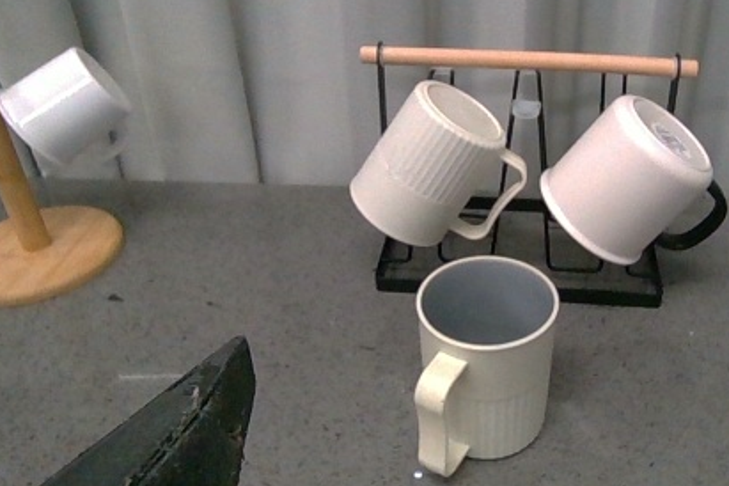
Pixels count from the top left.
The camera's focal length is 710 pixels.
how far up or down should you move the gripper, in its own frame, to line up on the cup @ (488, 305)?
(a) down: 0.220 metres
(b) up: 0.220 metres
a
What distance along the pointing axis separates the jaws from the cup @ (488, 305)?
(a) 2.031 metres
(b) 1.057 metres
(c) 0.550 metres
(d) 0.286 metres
d
